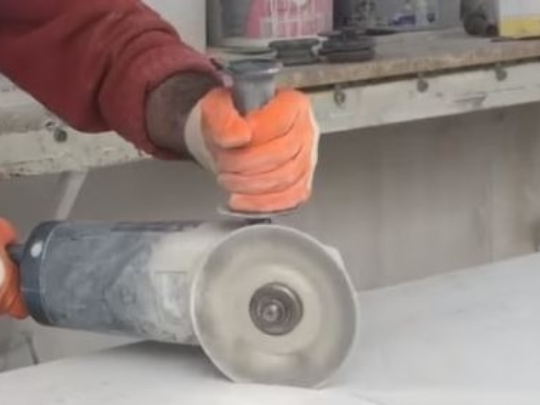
- the circular cutting disc located at [274, 308] depth value: 6 feet
